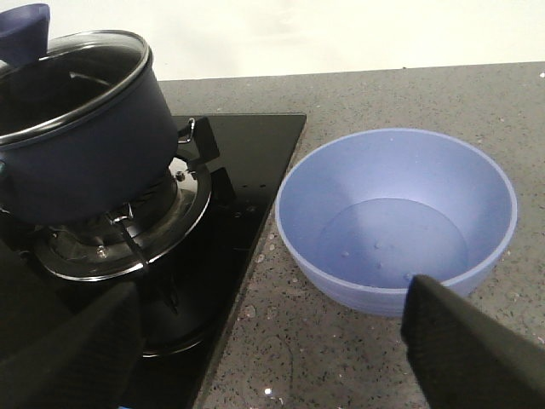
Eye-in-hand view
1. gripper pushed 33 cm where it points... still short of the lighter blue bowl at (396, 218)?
No.
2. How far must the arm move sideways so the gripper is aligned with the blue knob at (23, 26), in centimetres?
Close to 17.0 cm to the left.
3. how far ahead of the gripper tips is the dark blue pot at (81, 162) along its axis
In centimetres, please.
I'd say 18.7 cm.
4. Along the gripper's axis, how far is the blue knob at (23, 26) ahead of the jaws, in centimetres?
The blue knob at (23, 26): 21.2 cm.
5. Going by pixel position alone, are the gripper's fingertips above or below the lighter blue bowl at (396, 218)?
The gripper's fingertips appear below the lighter blue bowl at (396, 218) in the image.
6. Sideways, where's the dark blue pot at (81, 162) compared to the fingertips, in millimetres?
Should be 134 mm to the left.
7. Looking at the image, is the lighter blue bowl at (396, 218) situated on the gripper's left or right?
That's right.
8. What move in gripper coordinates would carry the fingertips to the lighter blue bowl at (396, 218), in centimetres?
You'd move 9.8 cm to the right, 6.3 cm down and 20.4 cm forward.
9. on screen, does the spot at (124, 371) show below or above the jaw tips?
In the photo, the spot at (124, 371) is below the jaw tips.
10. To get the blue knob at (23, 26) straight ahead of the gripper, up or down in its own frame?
In gripper coordinates, the vertical direction toward the blue knob at (23, 26) is up.
